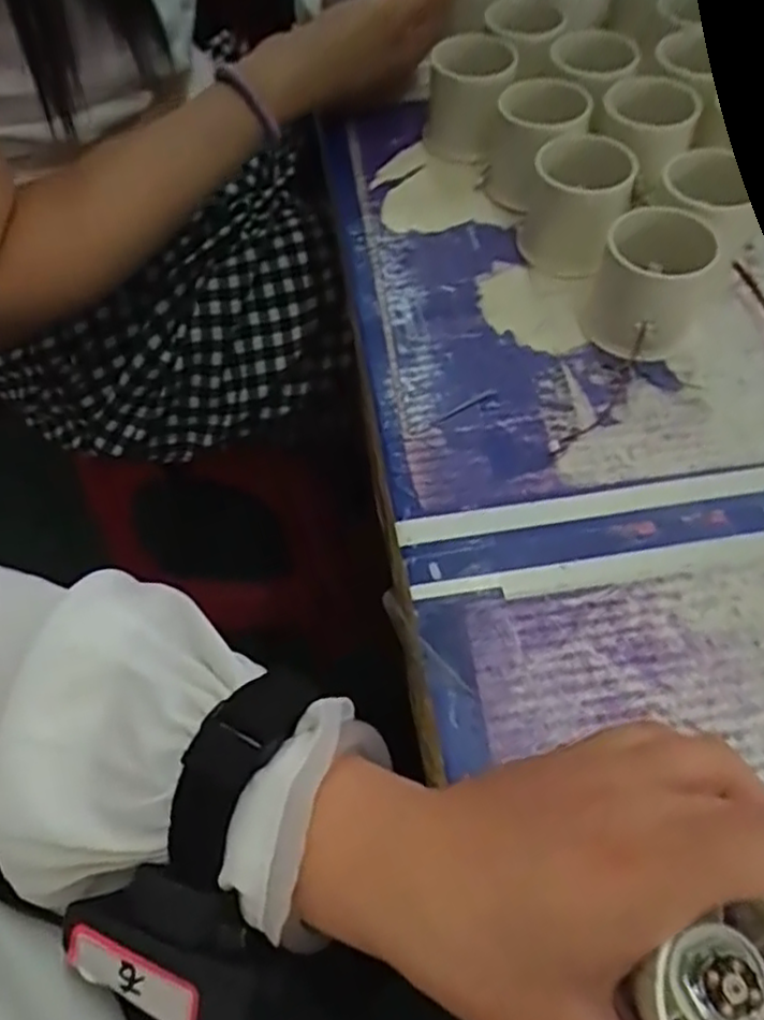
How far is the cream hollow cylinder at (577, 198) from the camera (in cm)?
38.7
